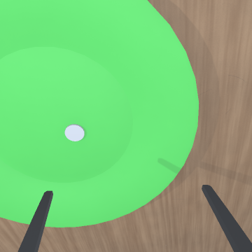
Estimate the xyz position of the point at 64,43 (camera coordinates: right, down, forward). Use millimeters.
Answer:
(-47, -62, 149)

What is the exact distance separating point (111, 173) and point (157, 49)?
13.5cm

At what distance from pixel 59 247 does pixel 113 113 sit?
23.7 centimetres

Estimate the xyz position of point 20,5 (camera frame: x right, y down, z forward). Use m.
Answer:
(-0.069, -0.079, 0.127)

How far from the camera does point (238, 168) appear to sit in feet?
0.79

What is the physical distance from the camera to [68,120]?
0.600 ft

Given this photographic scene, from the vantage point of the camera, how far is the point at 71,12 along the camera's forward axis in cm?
13.2

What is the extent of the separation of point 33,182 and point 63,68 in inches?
5.23

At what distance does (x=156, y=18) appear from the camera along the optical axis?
5.16 inches

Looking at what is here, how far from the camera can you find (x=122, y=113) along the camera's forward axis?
18.5 cm

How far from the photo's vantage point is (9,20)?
5.22 inches

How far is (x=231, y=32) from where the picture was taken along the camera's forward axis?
0.16m

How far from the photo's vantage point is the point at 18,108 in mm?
172

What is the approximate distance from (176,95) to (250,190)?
0.18 metres

